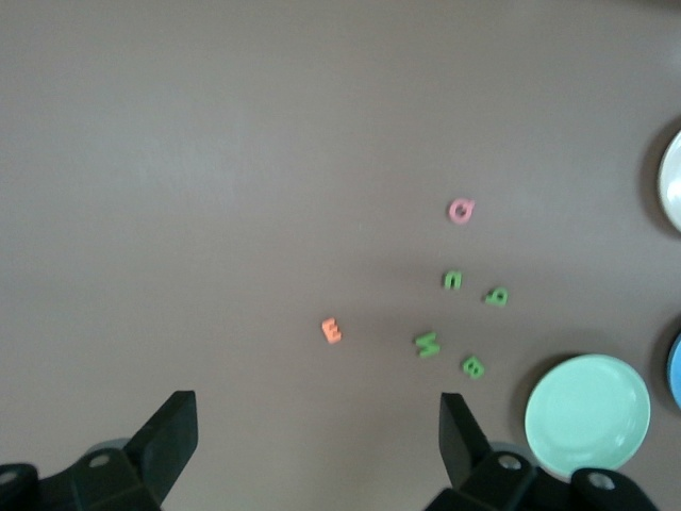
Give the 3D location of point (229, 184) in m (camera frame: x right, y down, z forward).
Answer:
(-0.165, -0.108, 0.592)

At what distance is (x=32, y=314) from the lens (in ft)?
1.97

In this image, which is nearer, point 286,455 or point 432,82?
point 432,82

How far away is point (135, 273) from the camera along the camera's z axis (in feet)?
1.97

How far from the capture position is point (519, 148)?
60.4 cm

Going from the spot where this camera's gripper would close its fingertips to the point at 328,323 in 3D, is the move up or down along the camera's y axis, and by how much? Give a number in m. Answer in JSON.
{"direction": "down", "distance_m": 0.032}

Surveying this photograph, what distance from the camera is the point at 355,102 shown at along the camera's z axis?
0.59 metres

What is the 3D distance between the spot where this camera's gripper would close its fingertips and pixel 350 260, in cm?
45.4

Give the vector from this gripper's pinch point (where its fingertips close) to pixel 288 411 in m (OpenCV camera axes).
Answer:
(-0.075, 0.173, 0.474)

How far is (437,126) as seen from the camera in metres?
0.59

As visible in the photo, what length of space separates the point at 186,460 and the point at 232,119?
0.53 metres

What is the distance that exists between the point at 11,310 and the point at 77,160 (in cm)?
24.3

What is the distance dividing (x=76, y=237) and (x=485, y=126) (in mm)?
616

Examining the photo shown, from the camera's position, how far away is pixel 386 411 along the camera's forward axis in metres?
0.65

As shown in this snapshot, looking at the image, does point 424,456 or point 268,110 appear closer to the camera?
point 268,110

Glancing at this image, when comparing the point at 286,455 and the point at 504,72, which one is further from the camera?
the point at 286,455

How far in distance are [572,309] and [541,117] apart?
0.30 m

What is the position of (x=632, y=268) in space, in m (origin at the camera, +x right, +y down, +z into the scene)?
(0.448, 0.014, 0.635)

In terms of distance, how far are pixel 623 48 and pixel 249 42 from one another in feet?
1.76

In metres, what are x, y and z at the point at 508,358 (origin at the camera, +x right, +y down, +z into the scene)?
(0.257, 0.154, 0.644)

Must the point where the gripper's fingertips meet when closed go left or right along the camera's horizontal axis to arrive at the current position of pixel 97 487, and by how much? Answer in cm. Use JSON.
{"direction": "left", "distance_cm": 4.6}

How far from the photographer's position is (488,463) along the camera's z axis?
0.10m

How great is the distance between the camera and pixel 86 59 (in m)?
0.56

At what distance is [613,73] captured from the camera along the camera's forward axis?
597 millimetres

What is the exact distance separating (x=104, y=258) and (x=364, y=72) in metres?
0.46
